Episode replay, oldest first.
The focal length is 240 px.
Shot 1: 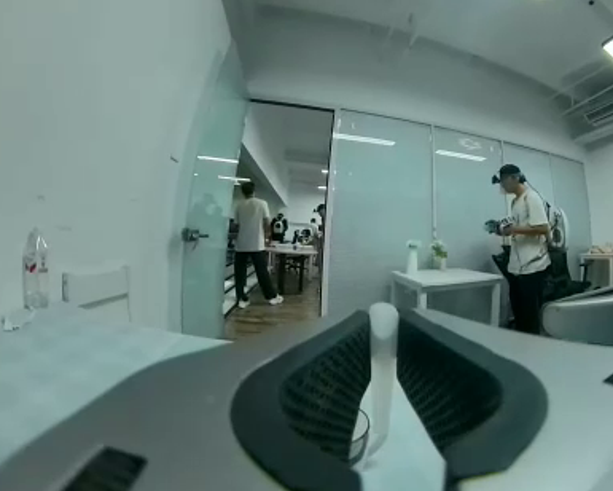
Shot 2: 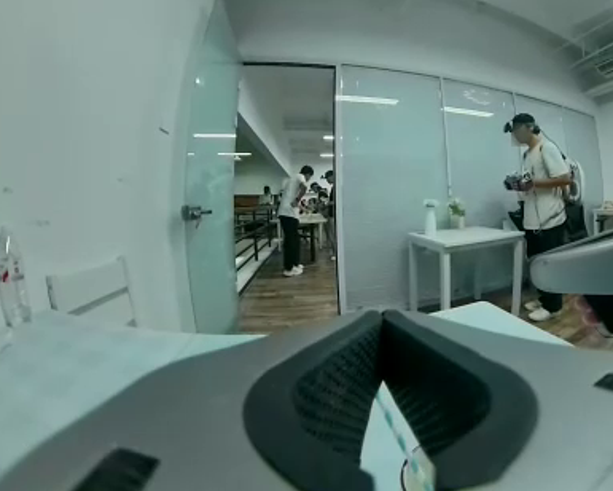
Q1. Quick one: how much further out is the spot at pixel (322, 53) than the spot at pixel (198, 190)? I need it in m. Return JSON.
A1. {"estimate_m": 0.38}

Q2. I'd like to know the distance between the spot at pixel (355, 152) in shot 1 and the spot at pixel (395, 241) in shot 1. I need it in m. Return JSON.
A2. {"estimate_m": 0.97}

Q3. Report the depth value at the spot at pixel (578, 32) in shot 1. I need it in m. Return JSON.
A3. {"estimate_m": 0.82}

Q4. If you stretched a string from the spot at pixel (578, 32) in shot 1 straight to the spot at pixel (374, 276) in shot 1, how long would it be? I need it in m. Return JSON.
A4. {"estimate_m": 3.70}

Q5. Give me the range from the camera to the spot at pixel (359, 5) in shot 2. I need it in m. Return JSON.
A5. {"estimate_m": 1.66}

